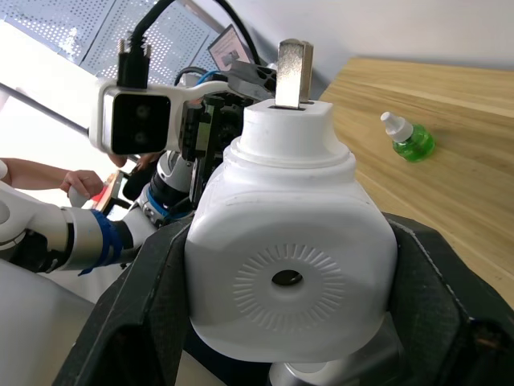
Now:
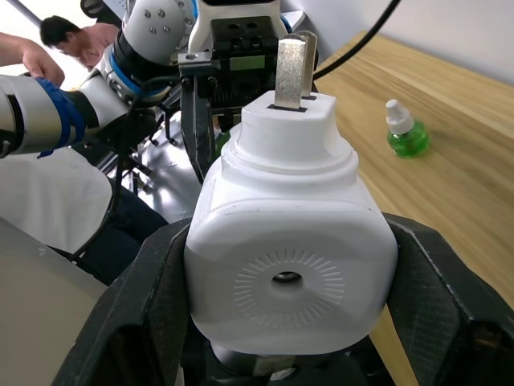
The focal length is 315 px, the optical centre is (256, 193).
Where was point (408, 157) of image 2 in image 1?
[418, 160]
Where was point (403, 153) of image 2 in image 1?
[413, 158]
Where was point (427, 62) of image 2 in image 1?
[414, 69]
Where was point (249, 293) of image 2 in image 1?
moved
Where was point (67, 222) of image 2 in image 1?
hidden
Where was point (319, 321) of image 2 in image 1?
moved
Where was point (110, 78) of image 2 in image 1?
moved
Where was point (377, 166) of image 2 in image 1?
[392, 175]
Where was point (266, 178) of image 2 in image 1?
moved
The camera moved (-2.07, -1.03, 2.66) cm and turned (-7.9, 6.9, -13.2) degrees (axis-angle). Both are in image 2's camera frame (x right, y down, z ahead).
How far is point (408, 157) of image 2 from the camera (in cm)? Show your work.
Same point in image 1: (418, 160)
Lens distortion: small
Without the rotation = (418, 160) rotated by (7.9, -6.9, 13.2) degrees = (383, 151)
Disparity in x = 383 - 408 = -25 px
Pixels from centre = 383 - 256 = 127 px
Depth = (focal length * move right - pixels from centre * move ahead) / disparity = (315 * (-2.07) - 127 * 2.66) / (-25) = (-652.05 - 337.82) / (-25) = -989.87 / (-25) = 39.6 cm
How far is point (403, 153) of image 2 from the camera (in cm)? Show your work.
Same point in image 1: (413, 158)
Lens distortion: small
Without the rotation = (413, 158) rotated by (7.9, -6.9, 13.2) degrees = (379, 148)
Disparity in x = 379 - 403 = -24 px
Pixels from centre = 379 - 256 = 123 px
Depth = (focal length * move right - pixels from centre * move ahead) / disparity = (315 * (-2.07) - 123 * 2.66) / (-24) = (-652.05 - 327.18) / (-24) = -979.23 / (-24) = 40.8 cm
